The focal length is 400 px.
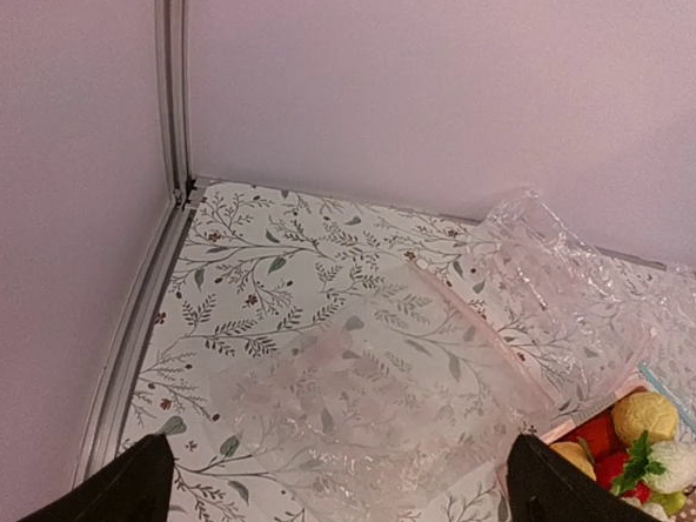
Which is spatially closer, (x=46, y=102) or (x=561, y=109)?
(x=46, y=102)

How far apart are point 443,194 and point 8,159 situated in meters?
0.551

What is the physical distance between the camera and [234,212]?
52.9cm

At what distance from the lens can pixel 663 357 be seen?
1.702 ft

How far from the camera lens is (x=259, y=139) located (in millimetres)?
530

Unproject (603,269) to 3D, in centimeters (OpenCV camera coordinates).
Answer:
(46.0, 1.6, 62.3)

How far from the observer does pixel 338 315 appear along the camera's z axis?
1.501 ft

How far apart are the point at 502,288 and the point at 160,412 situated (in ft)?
1.507

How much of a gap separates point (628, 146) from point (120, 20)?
2.274 feet

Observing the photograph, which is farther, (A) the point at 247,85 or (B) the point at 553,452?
(A) the point at 247,85

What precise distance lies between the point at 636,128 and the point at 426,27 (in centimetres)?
36.5

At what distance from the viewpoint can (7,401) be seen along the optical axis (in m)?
0.211

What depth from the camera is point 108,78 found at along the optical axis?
306mm

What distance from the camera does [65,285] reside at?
29.7cm

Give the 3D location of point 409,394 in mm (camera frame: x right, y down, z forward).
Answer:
(67, 143, 411)

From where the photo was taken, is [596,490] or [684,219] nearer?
[596,490]

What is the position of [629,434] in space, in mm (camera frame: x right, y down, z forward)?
(301, 184, 328)

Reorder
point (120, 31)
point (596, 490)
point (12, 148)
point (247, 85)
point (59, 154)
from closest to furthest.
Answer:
point (596, 490)
point (12, 148)
point (59, 154)
point (120, 31)
point (247, 85)

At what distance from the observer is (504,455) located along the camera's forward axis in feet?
1.254

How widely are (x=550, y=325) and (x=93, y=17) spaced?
0.639 metres

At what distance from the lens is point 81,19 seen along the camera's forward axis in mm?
230

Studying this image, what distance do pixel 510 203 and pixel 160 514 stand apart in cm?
59.4

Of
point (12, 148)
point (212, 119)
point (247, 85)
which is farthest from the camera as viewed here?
point (212, 119)
